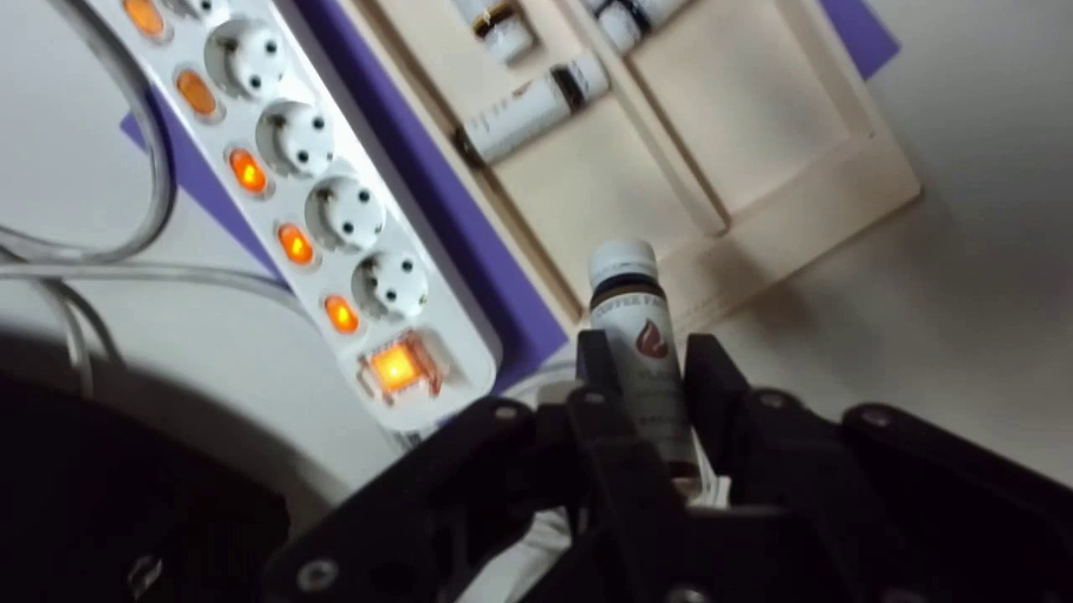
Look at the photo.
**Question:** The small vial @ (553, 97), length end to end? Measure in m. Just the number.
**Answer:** 0.08

